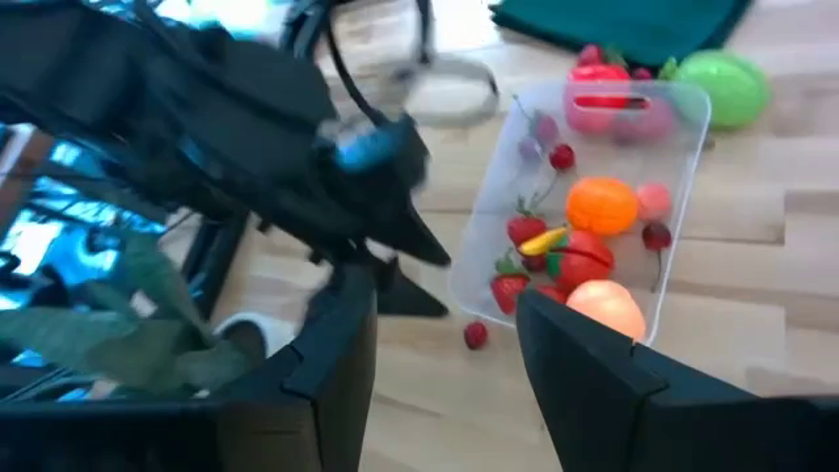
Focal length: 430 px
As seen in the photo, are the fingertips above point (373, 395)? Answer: Yes.
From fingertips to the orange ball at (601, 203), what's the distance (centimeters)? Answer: 24.8 cm.
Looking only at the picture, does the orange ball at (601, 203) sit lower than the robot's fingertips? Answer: No.
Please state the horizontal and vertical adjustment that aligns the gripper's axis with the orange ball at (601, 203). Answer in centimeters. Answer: Right 12.6 cm, down 3.4 cm.
